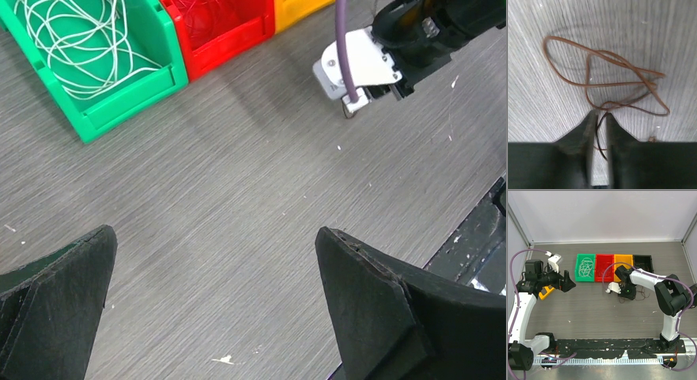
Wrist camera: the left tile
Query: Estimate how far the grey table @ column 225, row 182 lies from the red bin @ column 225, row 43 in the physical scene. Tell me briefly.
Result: approx 15 centimetres
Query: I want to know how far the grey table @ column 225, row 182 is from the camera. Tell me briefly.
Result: It's roughly 38 centimetres from the lens.
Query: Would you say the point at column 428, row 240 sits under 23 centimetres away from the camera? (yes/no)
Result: No
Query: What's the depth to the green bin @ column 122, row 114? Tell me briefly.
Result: Around 31 centimetres.
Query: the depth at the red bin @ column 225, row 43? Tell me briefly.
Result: 35 centimetres or so.
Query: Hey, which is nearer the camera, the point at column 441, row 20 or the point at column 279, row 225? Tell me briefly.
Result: It's the point at column 441, row 20.
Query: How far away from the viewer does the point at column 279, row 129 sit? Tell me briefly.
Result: About 41 centimetres.
